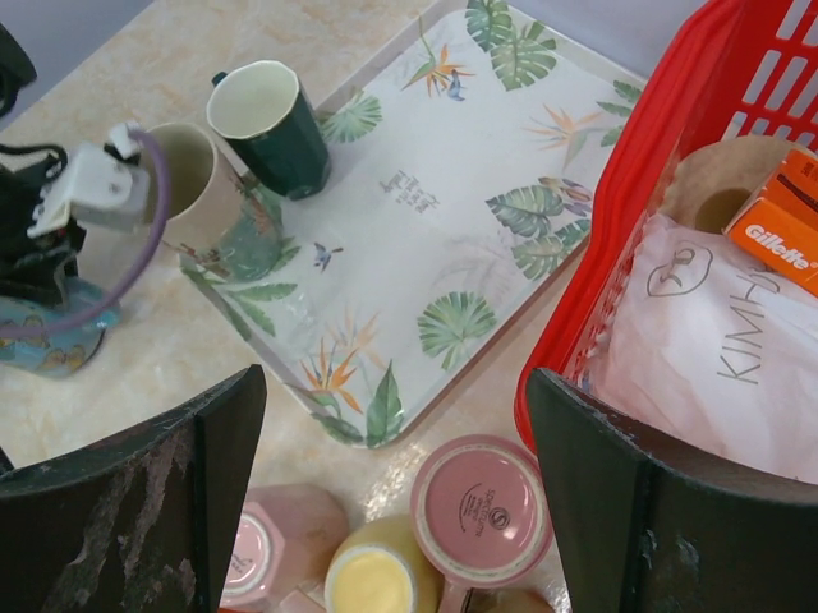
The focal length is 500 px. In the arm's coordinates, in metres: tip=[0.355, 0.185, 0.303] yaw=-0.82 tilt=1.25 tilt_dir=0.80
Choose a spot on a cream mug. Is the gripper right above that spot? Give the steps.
Cream mug: pixel (381, 574)
Going straight down, the gripper lands at: (438, 446)
Offset right in the image ≈ -0.036 m
Offset up in the image ≈ -0.073 m
Image right, in the arm's axes = (cos(yaw), sin(yaw)) = (cos(-0.82), sin(-0.82)) = (0.682, -0.731)
Image up, in the arm's axes = (-sin(yaw), cos(yaw)) = (0.731, 0.682)
Move = offset right · image right + offset up · image up = -0.036 · (0.682, -0.731) + (-0.073) · (0.731, 0.682) = (-0.078, -0.023) m
Goal = tip + move = (0.355, 0.185) + (-0.078, -0.023) = (0.277, 0.162) m
Distance to move = √((-0.078)² + (-0.023)²) = 0.081 m
Lined up (within 0.02 m)? 0.081 ≥ 0.02, so no
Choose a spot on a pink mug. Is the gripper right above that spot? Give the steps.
Pink mug: pixel (483, 530)
Going straight down, the gripper lands at: (438, 446)
Offset right in the image ≈ 0.026 m
Offset up in the image ≈ -0.047 m
Image right, in the arm's axes = (cos(yaw), sin(yaw)) = (cos(-0.82), sin(-0.82)) = (0.682, -0.731)
Image up, in the arm's axes = (-sin(yaw), cos(yaw)) = (0.731, 0.682)
Move = offset right · image right + offset up · image up = 0.026 · (0.682, -0.731) + (-0.047) · (0.731, 0.682) = (-0.017, -0.051) m
Goal = tip + move = (0.355, 0.185) + (-0.017, -0.051) = (0.338, 0.134) m
Distance to move = √((-0.017)² + (-0.051)²) = 0.054 m
Lined up (within 0.02 m)? 0.054 ≥ 0.02, so no
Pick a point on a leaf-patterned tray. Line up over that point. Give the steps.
Leaf-patterned tray: pixel (473, 137)
Going straight down, the gripper lands at: (438, 446)
Offset right in the image ≈ 0.035 m
Offset up in the image ≈ 0.313 m
Image right, in the arm's axes = (cos(yaw), sin(yaw)) = (cos(-0.82), sin(-0.82)) = (0.682, -0.731)
Image up, in the arm's axes = (-sin(yaw), cos(yaw)) = (0.731, 0.682)
Move = offset right · image right + offset up · image up = 0.035 · (0.682, -0.731) + 0.313 · (0.731, 0.682) = (0.253, 0.188) m
Goal = tip + move = (0.355, 0.185) + (0.253, 0.188) = (0.608, 0.373) m
Distance to move = √(0.253² + 0.188²) = 0.315 m
Lined up to begin with (within 0.02 m)? 0.315 ≥ 0.02, so no
